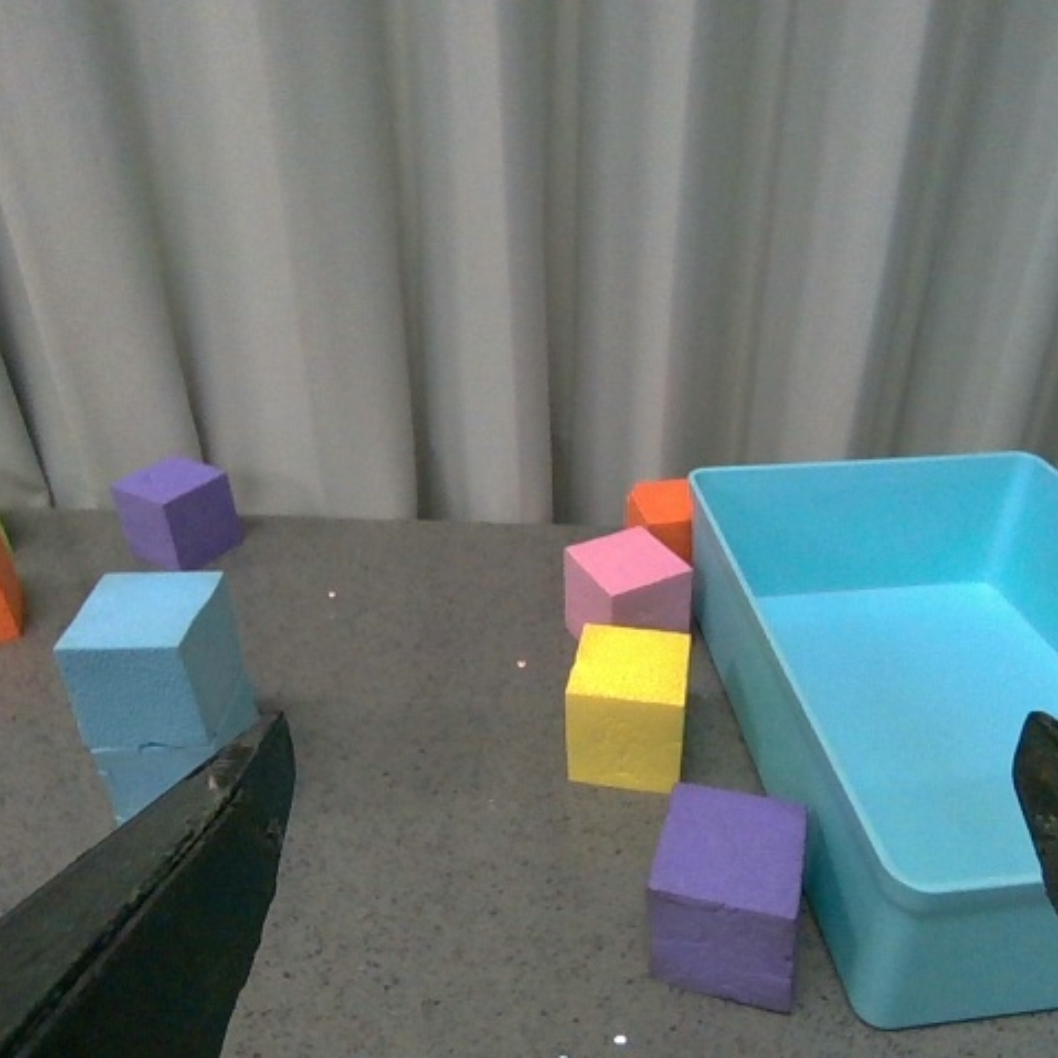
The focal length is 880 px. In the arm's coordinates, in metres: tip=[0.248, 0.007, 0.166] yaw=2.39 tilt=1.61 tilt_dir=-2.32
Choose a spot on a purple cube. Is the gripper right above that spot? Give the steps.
Purple cube: pixel (727, 891)
Spot straight below the gripper: below the image
Gap right in the image ≈ 0.048 m
Gap up in the image ≈ 0.160 m
Image right, in the arm's axes = (cos(yaw), sin(yaw)) = (cos(2.39), sin(2.39)) = (-0.731, 0.683)
Image up, in the arm's axes = (-sin(yaw), cos(yaw)) = (-0.683, -0.731)
Move = gap right × image right + gap up × image up = 0.048 × (-0.731, 0.683) + 0.160 × (-0.683, -0.731) = (-0.144, -0.084) m
Goal = tip + move = (0.248, 0.007) + (-0.144, -0.084) = (0.104, -0.077) m
Distance to move = √((-0.144)² + (-0.084)²) = 0.167 m
Lined up (within 0.02 m)? 0.167 ≥ 0.02, so no
